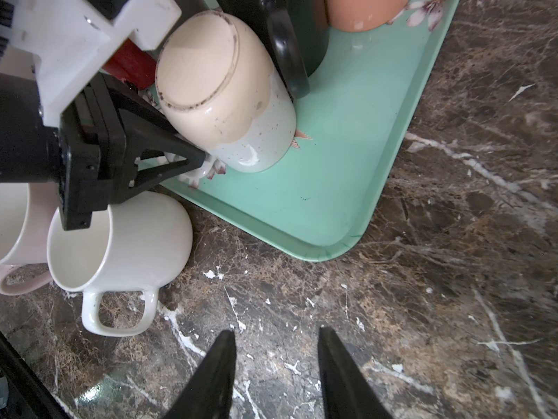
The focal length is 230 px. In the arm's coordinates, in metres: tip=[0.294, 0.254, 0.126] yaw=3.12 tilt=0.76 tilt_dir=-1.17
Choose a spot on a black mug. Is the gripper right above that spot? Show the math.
Black mug: at (292, 62)
Spot straight below the gripper: (324, 299)
Gap right in the picture ≈ 0.000 m
Gap up in the picture ≈ 0.154 m
Picture right, in the arm's axes = (cos(yaw), sin(yaw)) = (cos(3.12), sin(3.12)) = (-1.000, 0.022)
Picture up, in the arm's axes = (-sin(yaw), cos(yaw)) = (-0.022, -1.000)
Move = gap right · picture right + gap up · picture up = 0.000 · (-1.000, 0.022) + 0.154 · (-0.022, -1.000) = (-0.003, -0.154) m
Target = tip + move = (0.294, 0.254) + (-0.003, -0.154) = (0.291, 0.100) m
Length of the move = √((-0.003)² + (-0.154)²) = 0.154 m
Lined up (within 0.02 m)? 0.154 ≥ 0.02, so no
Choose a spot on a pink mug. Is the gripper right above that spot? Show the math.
Pink mug: at (11, 224)
Spot straight below the gripper: (324, 299)
Gap right in the picture ≈ -0.286 m
Gap up in the picture ≈ 0.065 m
Picture right, in the arm's axes = (cos(yaw), sin(yaw)) = (cos(3.12), sin(3.12)) = (-1.000, 0.022)
Picture up, in the arm's axes = (-sin(yaw), cos(yaw)) = (-0.022, -1.000)
Move = gap right · picture right + gap up · picture up = -0.286 · (-1.000, 0.022) + 0.065 · (-0.022, -1.000) = (0.285, -0.071) m
Target = tip + move = (0.294, 0.254) + (0.285, -0.071) = (0.579, 0.183) m
Length of the move = √(0.285² + (-0.071)²) = 0.294 m
Lined up (within 0.02 m)? 0.294 ≥ 0.02, so no
